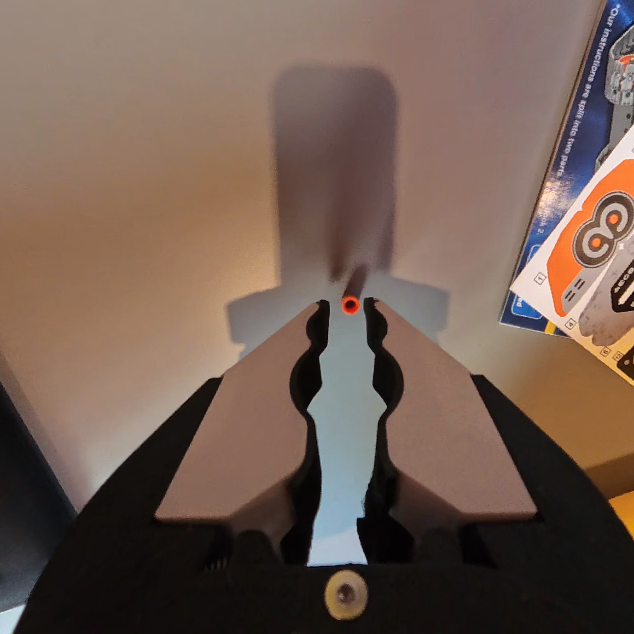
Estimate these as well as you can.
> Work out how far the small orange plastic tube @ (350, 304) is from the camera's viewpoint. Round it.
The depth is 16 centimetres.
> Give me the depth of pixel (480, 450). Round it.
Close to 7 centimetres.
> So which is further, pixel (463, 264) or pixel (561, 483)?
It's pixel (463, 264).
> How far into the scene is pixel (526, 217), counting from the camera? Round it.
It's roughly 16 centimetres from the lens.
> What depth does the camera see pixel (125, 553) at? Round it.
It's about 6 centimetres away.
